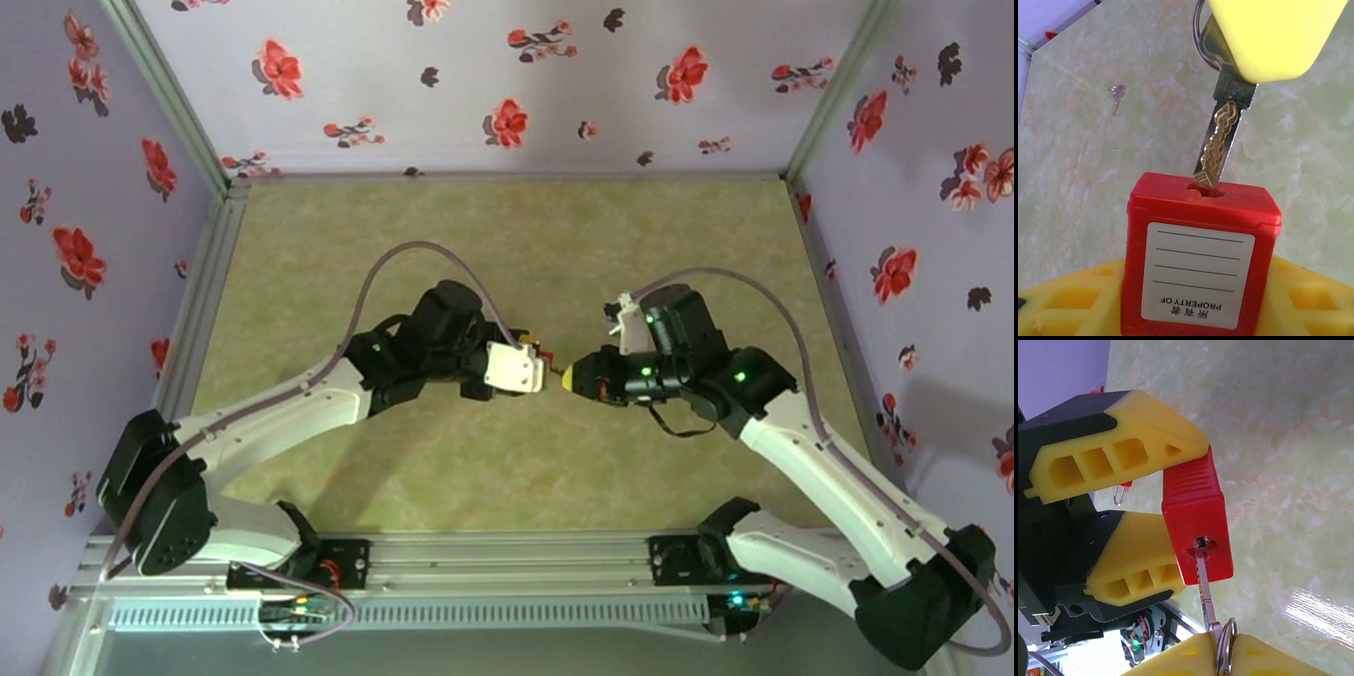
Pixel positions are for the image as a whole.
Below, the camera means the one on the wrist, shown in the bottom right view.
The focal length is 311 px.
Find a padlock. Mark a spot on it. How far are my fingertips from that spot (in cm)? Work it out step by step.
Where the fingertips would meet: at (1222, 652), depth ~ 9.3 cm
Padlock: at (1195, 511), depth ~ 9.9 cm
Ahead = object depth - fingertip depth = 9.9 - 9.3 = 0.6 cm
Right of the fingertips ~ -0.9 cm
Down from the fingertips ~ -4.3 cm
Straight-line distance = sqrt(ahead**2 + right**2 + down**2) = sqrt(0.6**2 + (-0.9)**2 + (-4.3)**2) = 4.4 cm
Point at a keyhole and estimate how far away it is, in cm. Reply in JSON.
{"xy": [1202, 546], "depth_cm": 10.9}
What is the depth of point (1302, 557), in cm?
30.3
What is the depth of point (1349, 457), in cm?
27.0
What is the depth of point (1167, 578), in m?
0.141
